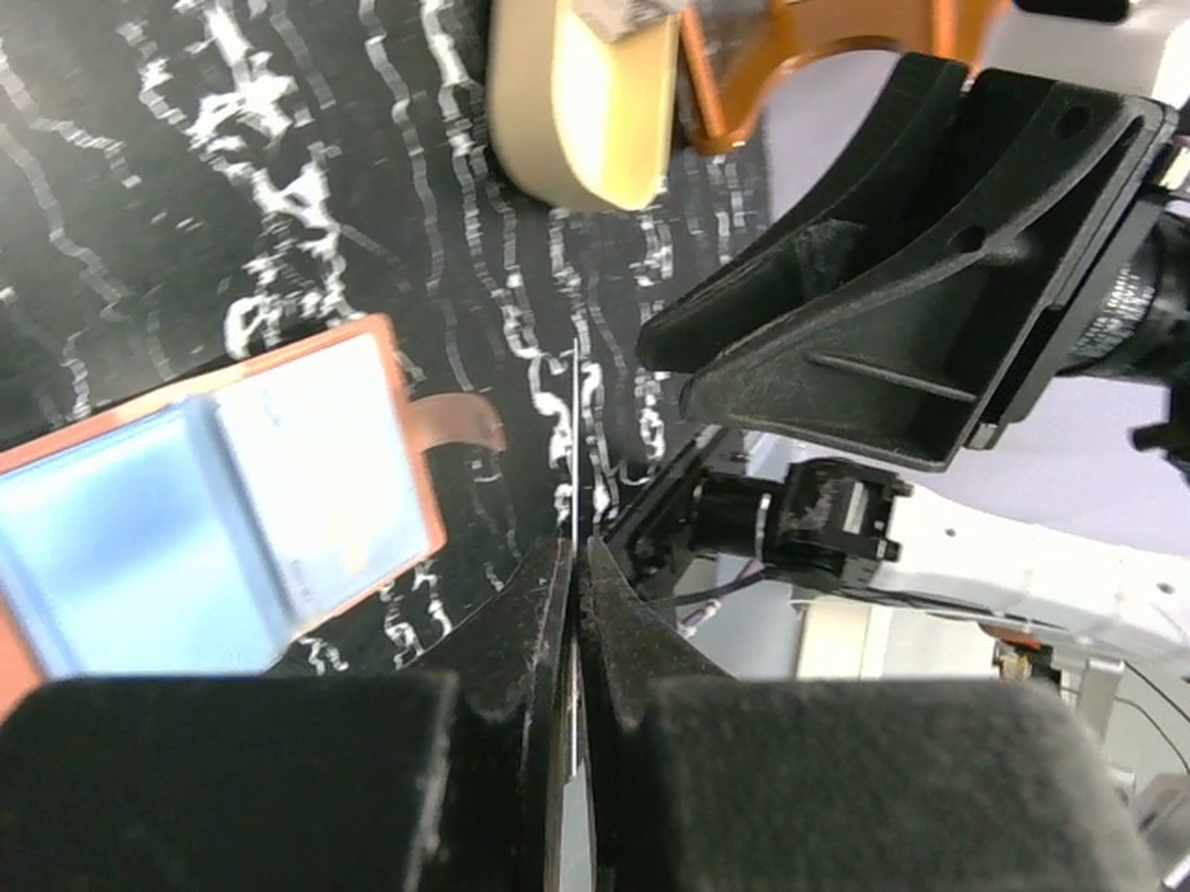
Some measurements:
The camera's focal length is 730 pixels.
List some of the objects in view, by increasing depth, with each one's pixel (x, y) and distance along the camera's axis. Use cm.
- orange plastic object: [428, 422]; 30.4 cm
- orange plastic object: [791, 36]; 52.9 cm

